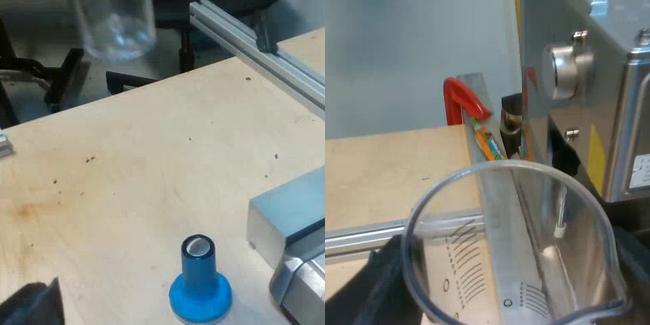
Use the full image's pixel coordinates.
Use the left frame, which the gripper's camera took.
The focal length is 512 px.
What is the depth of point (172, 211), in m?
0.494
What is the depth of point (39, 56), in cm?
212.3
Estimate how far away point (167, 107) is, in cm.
62.1
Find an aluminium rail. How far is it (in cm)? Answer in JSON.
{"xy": [291, 66], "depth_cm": 63.6}
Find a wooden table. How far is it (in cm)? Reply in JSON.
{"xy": [99, 191], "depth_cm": 51.4}
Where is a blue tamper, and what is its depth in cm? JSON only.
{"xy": [200, 285], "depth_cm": 38.5}
